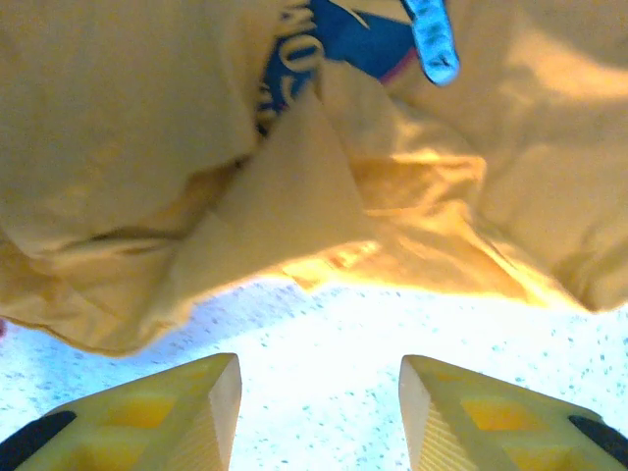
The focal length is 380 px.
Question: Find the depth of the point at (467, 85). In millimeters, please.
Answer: about 206 mm

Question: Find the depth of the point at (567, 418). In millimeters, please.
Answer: about 61 mm

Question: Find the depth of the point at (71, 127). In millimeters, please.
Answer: about 211 mm

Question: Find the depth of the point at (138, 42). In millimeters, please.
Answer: about 205 mm

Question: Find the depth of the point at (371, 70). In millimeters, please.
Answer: about 204 mm

